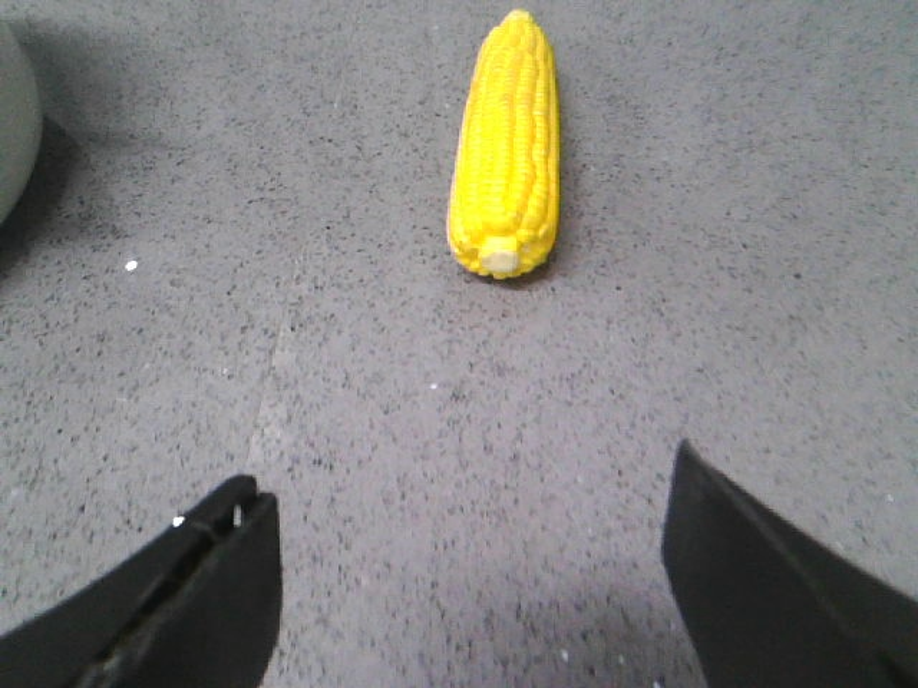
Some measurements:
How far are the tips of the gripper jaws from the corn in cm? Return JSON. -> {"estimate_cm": 21}
